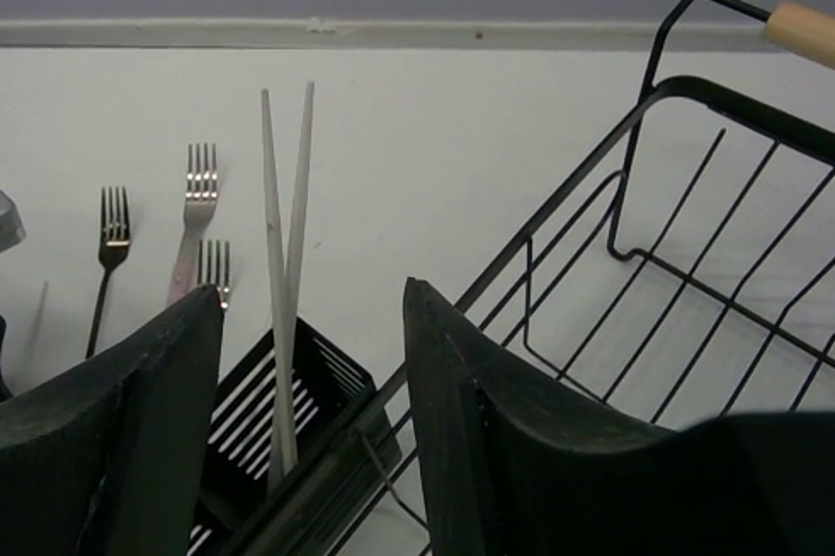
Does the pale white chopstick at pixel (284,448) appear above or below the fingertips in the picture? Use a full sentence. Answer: In the picture, the pale white chopstick at pixel (284,448) is below the fingertips.
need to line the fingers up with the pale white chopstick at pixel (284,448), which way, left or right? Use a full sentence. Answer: Horizontally, the pale white chopstick at pixel (284,448) is offset from the gripper to the left.
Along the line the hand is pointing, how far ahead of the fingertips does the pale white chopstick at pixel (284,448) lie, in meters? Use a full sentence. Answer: For the fingertips to be even with the pale white chopstick at pixel (284,448), the arm must advance 0.026 meters.
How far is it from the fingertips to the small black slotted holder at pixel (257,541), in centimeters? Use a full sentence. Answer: The distance from the fingertips to the small black slotted holder at pixel (257,541) is 13.8 centimeters.
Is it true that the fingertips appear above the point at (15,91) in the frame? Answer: No.
